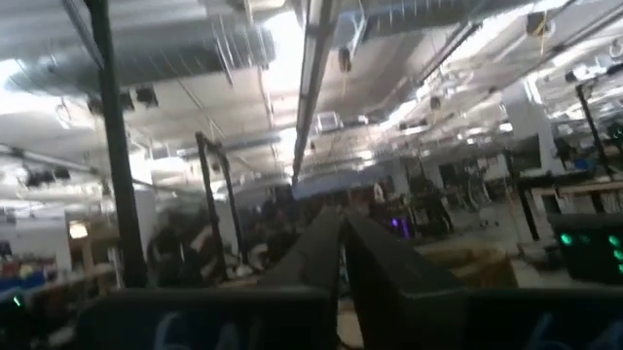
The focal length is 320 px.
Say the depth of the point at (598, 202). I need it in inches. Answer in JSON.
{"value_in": 126.0}

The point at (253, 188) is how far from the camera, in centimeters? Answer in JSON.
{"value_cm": 467.9}

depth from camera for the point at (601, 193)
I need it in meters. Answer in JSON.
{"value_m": 3.125}

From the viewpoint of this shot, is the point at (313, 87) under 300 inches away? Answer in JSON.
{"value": true}

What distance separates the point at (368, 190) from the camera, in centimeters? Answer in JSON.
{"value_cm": 494.0}

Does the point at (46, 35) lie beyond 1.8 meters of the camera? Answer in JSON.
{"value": true}

